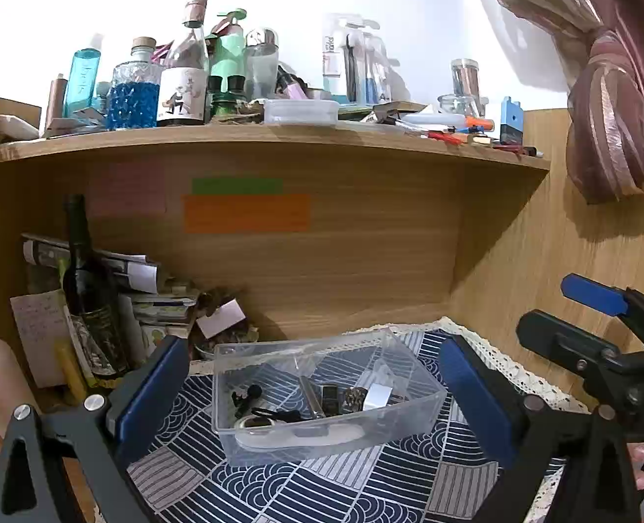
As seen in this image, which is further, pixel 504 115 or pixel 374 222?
pixel 374 222

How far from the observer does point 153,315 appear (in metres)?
0.356

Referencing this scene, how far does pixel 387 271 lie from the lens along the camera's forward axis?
22.44 inches

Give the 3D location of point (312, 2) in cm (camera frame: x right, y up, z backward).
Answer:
(-1.3, 46.6, -39.6)

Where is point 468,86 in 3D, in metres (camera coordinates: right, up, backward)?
(0.266, 0.311, -0.430)

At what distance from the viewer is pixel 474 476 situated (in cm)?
24.5

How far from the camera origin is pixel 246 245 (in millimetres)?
488

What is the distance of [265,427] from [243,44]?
0.458 metres

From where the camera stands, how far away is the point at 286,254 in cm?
51.0

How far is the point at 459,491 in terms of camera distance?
0.230m

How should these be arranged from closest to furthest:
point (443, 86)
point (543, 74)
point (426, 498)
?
point (426, 498), point (543, 74), point (443, 86)

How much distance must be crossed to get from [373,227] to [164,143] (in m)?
0.391

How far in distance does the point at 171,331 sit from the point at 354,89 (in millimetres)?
456

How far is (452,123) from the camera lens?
1.041ft

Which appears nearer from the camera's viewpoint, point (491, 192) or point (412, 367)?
point (412, 367)

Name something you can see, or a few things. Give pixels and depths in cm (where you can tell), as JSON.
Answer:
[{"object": "dark wine bottle", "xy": [89, 299], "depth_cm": 26.8}, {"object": "curtain", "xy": [609, 105]}, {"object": "shelf", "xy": [265, 136], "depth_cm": 24.6}, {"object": "clear plastic box", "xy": [328, 397]}, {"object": "blue patterned cloth", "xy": [315, 499], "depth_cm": 23.8}]

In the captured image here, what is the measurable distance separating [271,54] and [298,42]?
153 millimetres

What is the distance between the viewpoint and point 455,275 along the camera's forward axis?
600mm
